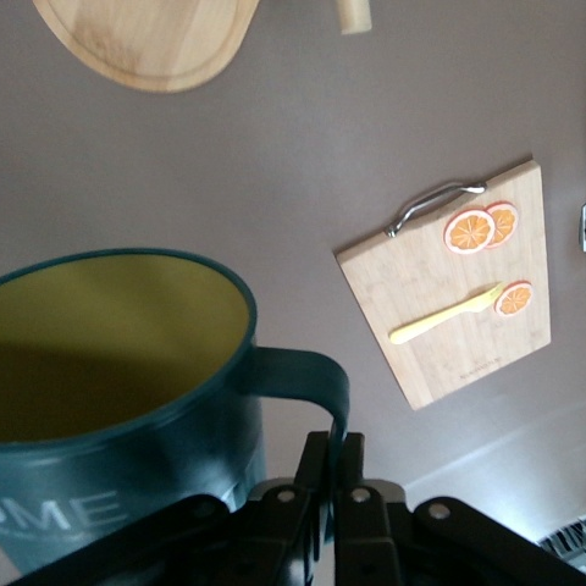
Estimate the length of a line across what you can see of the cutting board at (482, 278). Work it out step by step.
Actual size ≈ 23.7 cm
Edges: (373, 332), (544, 249)
Size in the image = √((544 − 373)² + (332 − 249)²) = 190 px
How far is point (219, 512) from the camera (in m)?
0.11
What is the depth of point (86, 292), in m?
0.15
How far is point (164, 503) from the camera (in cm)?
10.9
